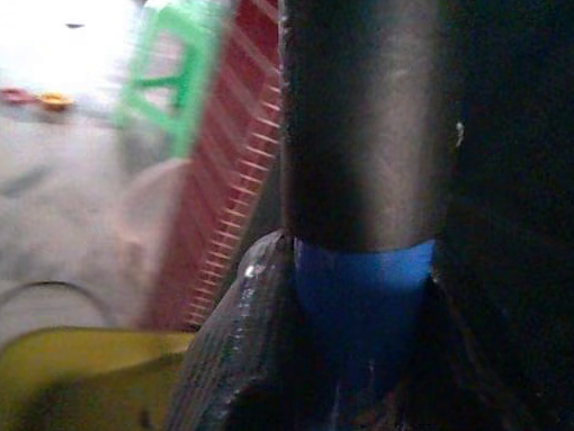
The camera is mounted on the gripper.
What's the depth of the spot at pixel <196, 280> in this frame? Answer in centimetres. 73.6 centimetres
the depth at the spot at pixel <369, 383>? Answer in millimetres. 73 millimetres
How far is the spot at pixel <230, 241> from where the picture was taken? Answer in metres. 0.647 metres
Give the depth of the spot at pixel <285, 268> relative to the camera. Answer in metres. 0.074 metres
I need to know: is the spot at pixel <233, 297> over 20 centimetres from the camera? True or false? False
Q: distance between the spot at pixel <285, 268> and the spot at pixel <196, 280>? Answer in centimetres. 68.5 centimetres
